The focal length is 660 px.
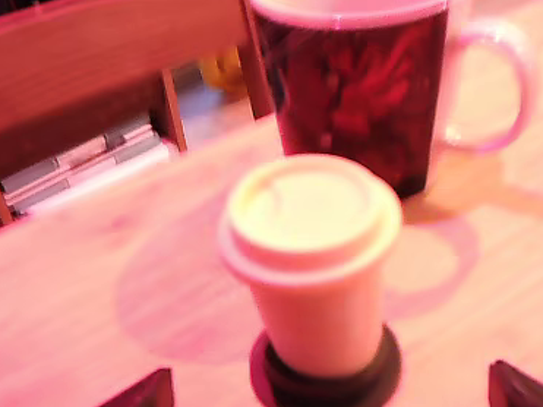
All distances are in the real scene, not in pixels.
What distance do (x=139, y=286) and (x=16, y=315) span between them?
0.141ft

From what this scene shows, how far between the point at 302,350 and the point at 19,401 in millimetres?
111

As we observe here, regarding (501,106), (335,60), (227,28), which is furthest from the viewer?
(227,28)

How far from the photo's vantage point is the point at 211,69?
6.218 ft

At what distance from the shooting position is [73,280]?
247mm

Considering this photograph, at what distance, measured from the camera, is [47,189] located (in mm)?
1280

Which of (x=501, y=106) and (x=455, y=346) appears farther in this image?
(x=501, y=106)

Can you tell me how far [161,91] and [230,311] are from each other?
47.19 inches

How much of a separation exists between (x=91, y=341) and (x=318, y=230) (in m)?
0.13

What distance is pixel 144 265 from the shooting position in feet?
0.82

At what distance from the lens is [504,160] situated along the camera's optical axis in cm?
27.8

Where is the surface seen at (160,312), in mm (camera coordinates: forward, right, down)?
(229, -38, 38)

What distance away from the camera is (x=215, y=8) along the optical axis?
475 millimetres

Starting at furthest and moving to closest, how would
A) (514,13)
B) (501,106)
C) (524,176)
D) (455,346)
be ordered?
(514,13) > (501,106) > (524,176) > (455,346)

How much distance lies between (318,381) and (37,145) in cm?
120.3

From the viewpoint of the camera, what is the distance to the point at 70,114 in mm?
1275

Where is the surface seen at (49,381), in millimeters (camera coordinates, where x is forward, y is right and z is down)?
(209, -70, 56)

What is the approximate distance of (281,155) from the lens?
0.987 feet

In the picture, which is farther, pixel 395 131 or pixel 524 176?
pixel 524 176

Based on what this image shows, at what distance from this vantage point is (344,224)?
0.12 meters

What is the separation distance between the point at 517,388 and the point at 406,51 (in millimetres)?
138

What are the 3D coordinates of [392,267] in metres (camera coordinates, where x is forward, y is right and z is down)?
(0.234, 0.043, 0.023)

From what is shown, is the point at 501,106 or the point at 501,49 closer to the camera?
the point at 501,49
